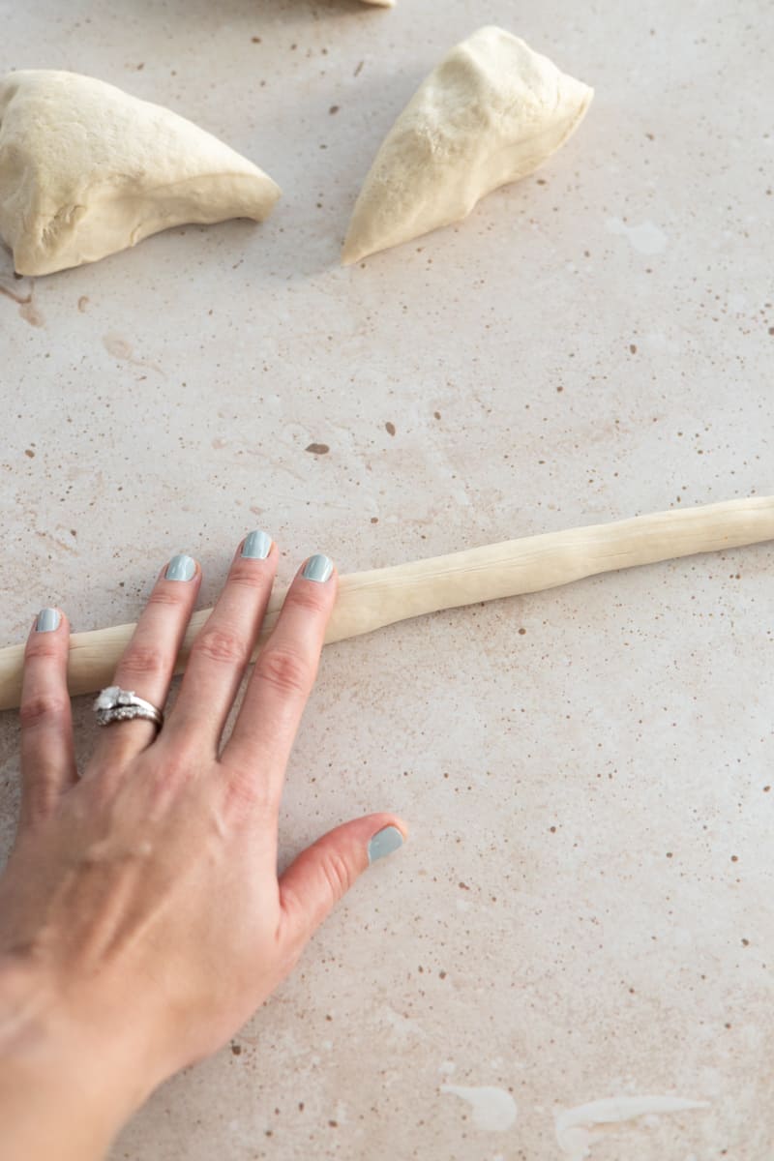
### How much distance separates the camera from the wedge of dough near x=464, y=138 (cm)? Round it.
Looks like 42 cm.

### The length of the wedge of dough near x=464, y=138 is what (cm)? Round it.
Roughly 10 cm at its longest.

